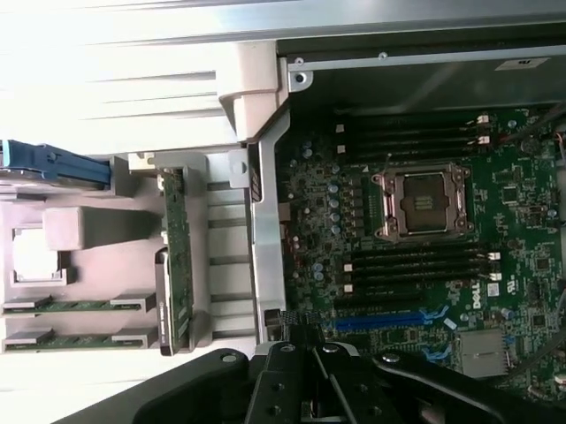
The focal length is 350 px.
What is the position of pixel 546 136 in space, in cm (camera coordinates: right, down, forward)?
(27.2, -8.3, 35.5)

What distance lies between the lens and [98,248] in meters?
0.36

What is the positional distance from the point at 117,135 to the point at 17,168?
0.17 m

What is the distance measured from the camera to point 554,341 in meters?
0.35

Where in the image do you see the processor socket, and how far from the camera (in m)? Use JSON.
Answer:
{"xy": [423, 203], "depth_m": 0.352}

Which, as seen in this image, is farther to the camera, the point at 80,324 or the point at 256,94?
the point at 80,324

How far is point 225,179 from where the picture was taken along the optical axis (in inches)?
14.60

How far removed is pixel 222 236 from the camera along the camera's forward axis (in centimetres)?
37.1

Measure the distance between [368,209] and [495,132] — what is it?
0.15m

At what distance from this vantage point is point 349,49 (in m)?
0.20

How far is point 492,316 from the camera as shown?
35.6 centimetres

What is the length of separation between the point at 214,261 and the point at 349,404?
1.005ft

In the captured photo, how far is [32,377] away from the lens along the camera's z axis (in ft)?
1.22

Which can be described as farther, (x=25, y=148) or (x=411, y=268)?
(x=411, y=268)

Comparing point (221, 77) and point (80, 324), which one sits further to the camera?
point (80, 324)

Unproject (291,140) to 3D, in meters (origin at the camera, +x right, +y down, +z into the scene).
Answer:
(0.010, -0.077, 0.353)

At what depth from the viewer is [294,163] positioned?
0.35 m

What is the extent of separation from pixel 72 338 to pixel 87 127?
222 mm
